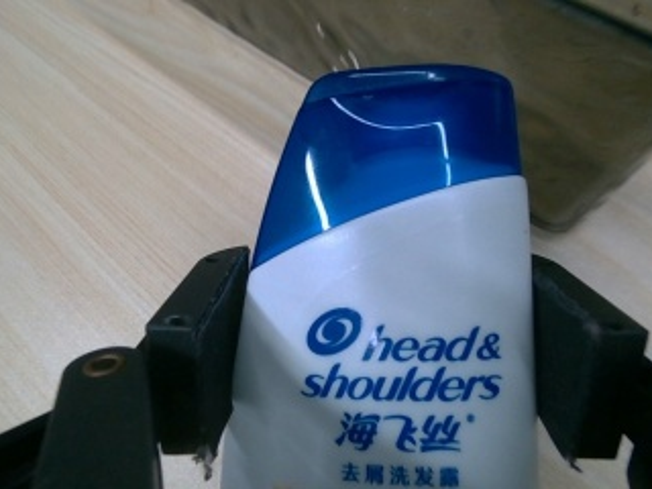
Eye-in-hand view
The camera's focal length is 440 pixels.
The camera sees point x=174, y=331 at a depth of 0.067 m.
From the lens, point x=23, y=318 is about 0.158 m away.
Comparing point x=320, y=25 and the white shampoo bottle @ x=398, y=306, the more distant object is point x=320, y=25.
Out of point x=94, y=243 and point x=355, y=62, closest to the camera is point x=355, y=62.
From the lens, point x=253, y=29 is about 0.176 m away.
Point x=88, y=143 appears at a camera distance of 0.183 m.
